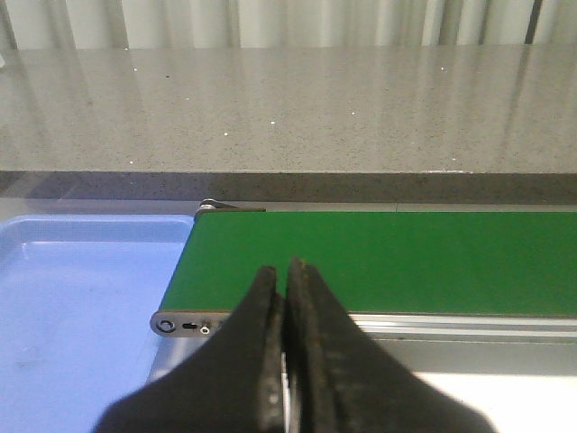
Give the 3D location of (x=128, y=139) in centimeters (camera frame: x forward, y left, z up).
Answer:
(61.3, 22.2, 7.9)

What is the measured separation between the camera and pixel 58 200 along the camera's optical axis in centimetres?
56.1

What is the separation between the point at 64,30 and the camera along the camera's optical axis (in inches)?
43.61

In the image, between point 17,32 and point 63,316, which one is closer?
point 63,316

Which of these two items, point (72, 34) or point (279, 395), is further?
point (72, 34)

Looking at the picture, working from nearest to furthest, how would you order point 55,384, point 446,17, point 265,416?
point 265,416
point 55,384
point 446,17

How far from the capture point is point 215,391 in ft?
0.210

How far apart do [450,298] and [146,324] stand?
0.289m

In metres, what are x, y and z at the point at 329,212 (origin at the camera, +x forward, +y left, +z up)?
(0.483, -0.044, -0.017)

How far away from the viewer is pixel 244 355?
0.244 feet

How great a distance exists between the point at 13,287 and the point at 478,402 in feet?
1.594

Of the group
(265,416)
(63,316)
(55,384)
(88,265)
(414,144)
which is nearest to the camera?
(265,416)

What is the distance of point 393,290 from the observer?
378mm

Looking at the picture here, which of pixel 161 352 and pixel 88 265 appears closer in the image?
pixel 161 352

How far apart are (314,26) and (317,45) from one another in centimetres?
4.5

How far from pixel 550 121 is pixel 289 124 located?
0.367 meters

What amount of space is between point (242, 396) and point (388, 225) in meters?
0.410

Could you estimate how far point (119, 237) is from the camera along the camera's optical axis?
565 millimetres

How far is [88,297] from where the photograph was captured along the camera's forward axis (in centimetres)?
48.1

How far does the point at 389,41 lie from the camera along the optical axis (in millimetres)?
1080

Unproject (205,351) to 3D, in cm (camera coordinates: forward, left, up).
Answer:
(7.6, 1.4, -2.7)

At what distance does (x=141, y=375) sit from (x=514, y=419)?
11.82 inches

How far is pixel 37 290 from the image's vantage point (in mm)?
492
